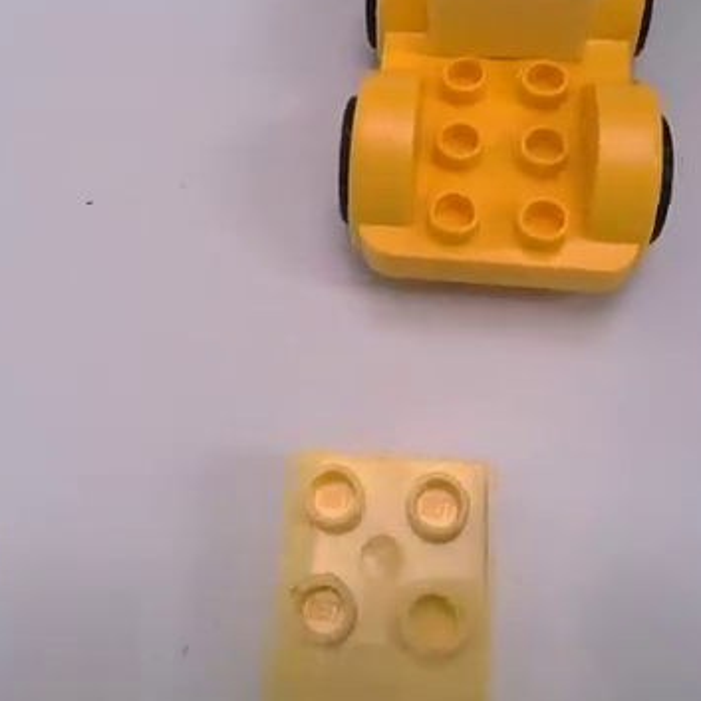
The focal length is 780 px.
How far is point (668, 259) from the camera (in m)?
0.159
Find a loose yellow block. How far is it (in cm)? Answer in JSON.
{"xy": [382, 644], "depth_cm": 11.2}
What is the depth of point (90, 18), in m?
0.204
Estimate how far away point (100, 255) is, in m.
0.170
